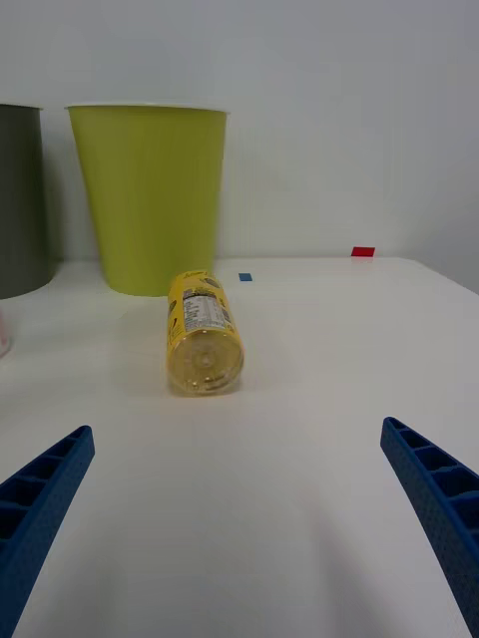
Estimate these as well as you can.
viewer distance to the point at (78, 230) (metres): 0.65
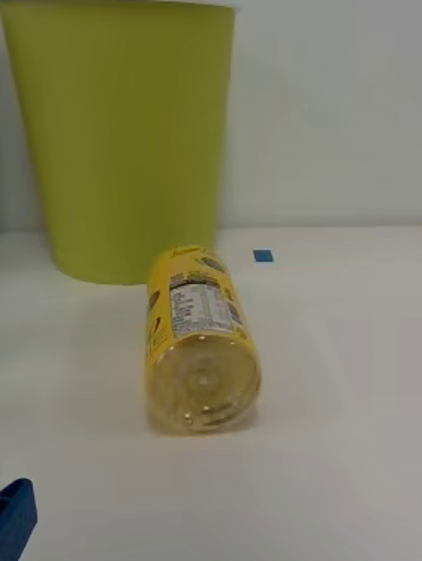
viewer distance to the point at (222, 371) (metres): 0.31
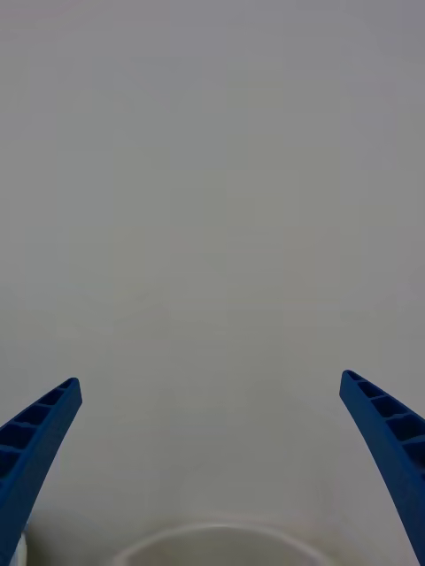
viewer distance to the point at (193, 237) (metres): 0.28
